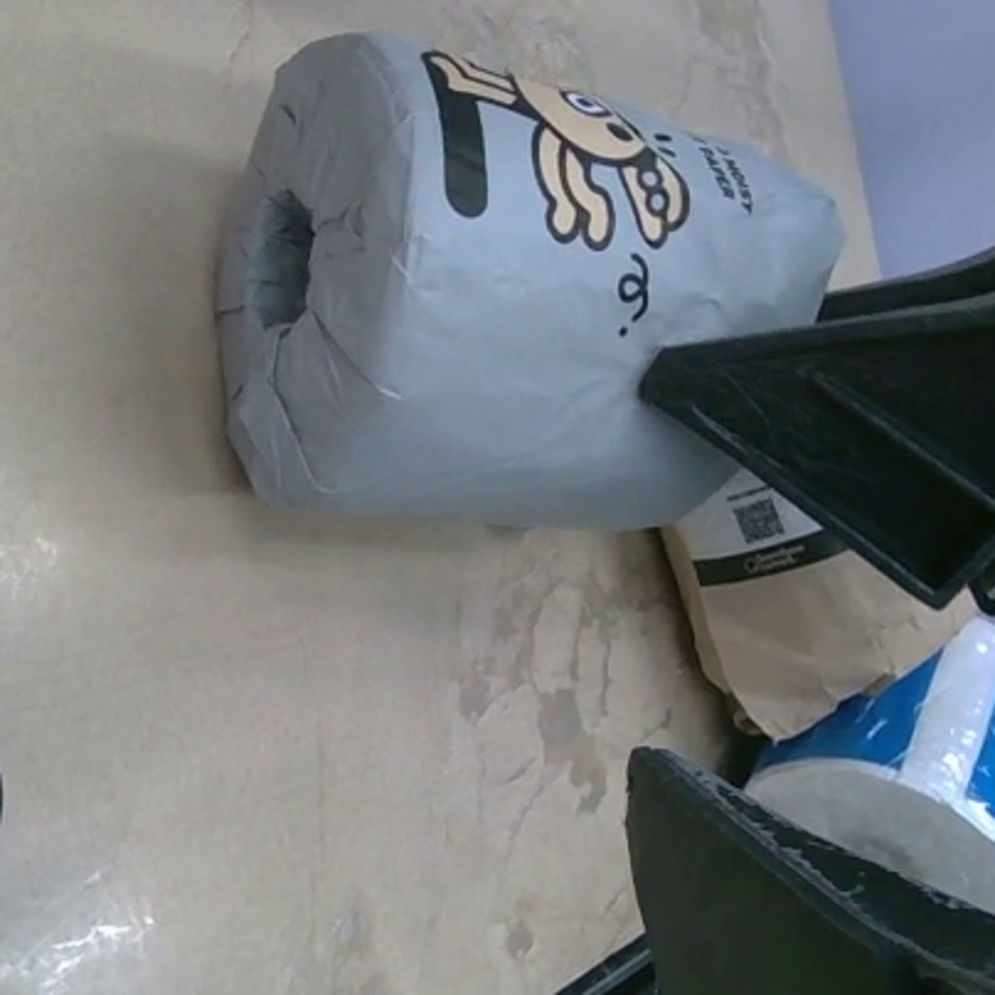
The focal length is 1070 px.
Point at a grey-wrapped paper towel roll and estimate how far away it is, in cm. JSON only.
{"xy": [488, 235], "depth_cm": 21.6}
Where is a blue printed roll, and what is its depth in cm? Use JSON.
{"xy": [924, 777], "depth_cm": 37.2}
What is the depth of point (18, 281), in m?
0.254
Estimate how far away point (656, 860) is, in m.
0.131
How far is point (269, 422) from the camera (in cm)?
25.3
